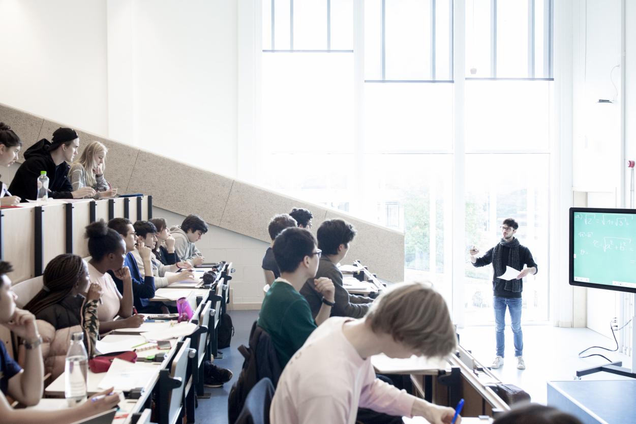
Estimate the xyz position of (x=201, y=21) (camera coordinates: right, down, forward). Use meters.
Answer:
(-1.82, -2.96, 8.85)

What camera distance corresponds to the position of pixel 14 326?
2.23 metres

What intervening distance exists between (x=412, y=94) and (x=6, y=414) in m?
7.88

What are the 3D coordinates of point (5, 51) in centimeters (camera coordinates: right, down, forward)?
(-470, -242, 857)

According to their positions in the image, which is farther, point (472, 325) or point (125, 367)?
point (472, 325)

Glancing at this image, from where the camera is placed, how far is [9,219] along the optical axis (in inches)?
126

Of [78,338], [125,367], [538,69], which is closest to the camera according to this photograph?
[78,338]

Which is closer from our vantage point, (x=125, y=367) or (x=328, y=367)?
(x=328, y=367)

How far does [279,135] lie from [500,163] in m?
3.53

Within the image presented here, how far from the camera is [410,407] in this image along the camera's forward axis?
198 cm

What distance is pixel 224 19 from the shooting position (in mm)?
8859

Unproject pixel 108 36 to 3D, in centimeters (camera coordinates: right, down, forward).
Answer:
(-318, -266, 862)

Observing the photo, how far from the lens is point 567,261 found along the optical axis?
28.5ft

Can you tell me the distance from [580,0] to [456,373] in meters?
7.81

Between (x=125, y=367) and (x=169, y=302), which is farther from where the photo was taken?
(x=169, y=302)

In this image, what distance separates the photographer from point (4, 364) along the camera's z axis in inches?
88.5

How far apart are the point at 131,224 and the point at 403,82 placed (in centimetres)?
588

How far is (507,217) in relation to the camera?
910cm

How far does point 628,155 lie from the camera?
7.18 meters

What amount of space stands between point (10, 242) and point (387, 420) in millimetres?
2266

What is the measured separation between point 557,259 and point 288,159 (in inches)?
175

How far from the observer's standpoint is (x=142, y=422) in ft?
6.47

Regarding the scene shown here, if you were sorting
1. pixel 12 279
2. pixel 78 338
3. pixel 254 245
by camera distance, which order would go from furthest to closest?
pixel 254 245, pixel 12 279, pixel 78 338
